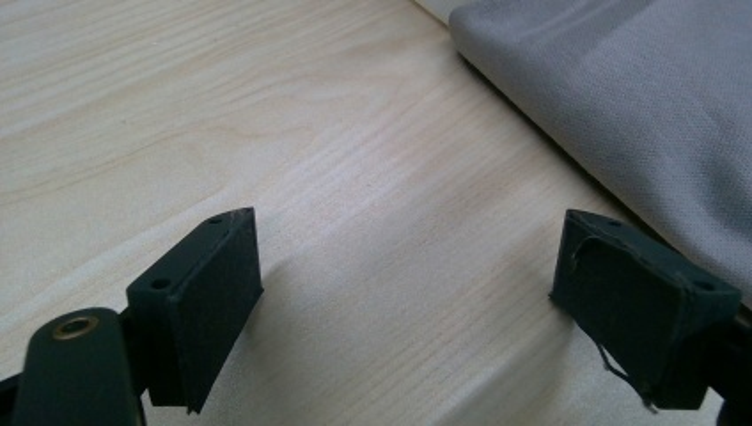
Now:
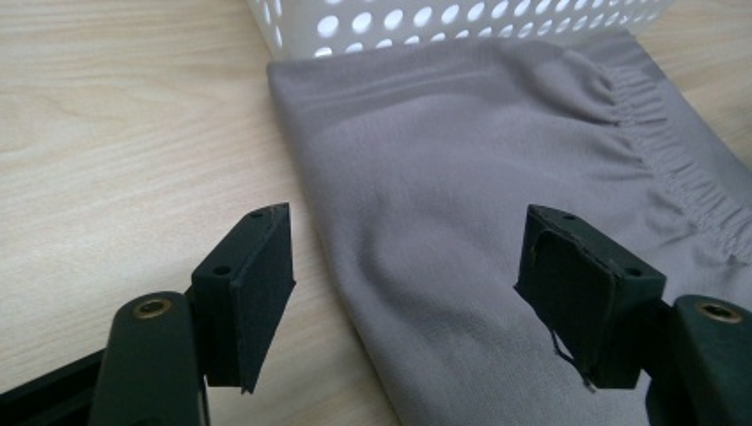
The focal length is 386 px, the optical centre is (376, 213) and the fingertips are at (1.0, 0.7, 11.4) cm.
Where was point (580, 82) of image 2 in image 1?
out of view
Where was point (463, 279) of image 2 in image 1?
out of view
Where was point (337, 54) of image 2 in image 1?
out of view
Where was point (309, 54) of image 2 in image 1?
out of view
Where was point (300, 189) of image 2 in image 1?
[545, 149]
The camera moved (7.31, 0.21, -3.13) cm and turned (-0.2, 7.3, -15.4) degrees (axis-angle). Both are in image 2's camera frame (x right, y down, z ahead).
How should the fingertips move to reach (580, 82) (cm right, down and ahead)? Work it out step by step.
Same point in image 1: out of view, so can't triangulate
Estimated depth ≈ 21.2 cm
Right of the camera = (x - centre x) · depth / focal length = (580 - 376) · 21.2 / 386 = 11.2 cm
Down from the camera = (y - centre y) · depth / focal length = (82 - 213) · 21.2 / 386 = -7.2 cm
From the fingertips = (right, down, depth) - fingertips = (11.2, -7.2, 21.2) - (1.0, 0.7, 11.4) = (10.2, -7.9, 9.8) cm
Between the fingers? no
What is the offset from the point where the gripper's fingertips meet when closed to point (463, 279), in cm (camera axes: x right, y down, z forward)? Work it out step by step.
Same point in image 1: out of view, so can't triangulate
Estimated depth ≈ 14.4 cm
Right of the camera = (x - centre x) · depth / focal length = (463 - 376) · 14.4 / 386 = 3.2 cm
Down from the camera = (y - centre y) · depth / focal length = (279 - 213) · 14.4 / 386 = 2.5 cm
From the fingertips = (right, down, depth) - fingertips = (3.2, 2.5, 14.4) - (1.0, 0.7, 11.4) = (2.2, 1.8, 3.0) cm
Between the fingers? no
